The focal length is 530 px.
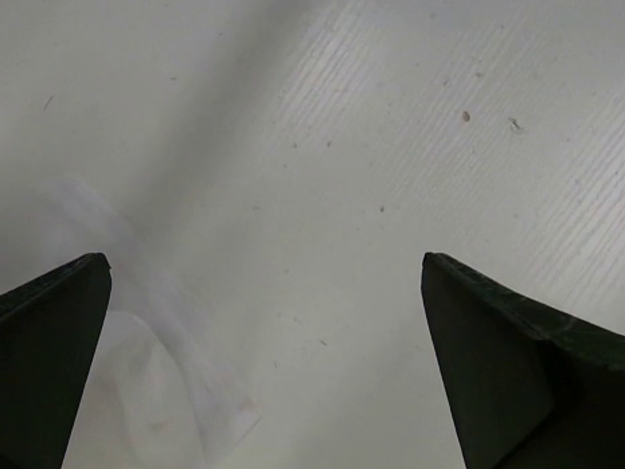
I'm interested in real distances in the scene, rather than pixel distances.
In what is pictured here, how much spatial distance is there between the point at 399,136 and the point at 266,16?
0.106 m

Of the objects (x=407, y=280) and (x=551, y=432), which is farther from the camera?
(x=407, y=280)

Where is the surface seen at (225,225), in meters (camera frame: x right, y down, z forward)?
(-0.053, -0.006, 0.314)

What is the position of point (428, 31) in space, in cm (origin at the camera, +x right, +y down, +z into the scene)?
(6.6, -11.7, 30.0)

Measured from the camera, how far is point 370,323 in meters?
0.311

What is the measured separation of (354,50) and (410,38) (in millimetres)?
33

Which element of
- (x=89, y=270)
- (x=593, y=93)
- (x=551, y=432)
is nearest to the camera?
(x=551, y=432)

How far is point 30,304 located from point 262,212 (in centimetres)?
21.2

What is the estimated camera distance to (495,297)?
0.356 feet

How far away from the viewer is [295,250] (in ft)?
1.024

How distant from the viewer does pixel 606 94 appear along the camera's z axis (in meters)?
0.296

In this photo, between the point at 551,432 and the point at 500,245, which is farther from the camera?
the point at 500,245

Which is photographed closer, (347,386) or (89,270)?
(89,270)

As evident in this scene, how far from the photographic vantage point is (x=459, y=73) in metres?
0.300

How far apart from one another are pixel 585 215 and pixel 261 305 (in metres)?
0.191

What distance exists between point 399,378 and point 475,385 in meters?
0.205

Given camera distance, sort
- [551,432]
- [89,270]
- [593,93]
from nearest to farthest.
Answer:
1. [551,432]
2. [89,270]
3. [593,93]

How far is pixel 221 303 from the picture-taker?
1.039 ft

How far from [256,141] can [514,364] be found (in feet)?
0.786

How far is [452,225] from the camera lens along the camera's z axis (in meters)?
0.305

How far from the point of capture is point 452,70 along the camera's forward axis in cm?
30.0

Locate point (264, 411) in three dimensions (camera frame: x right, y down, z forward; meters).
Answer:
(-0.029, 0.106, 0.318)

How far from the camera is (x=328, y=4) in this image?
0.303 meters
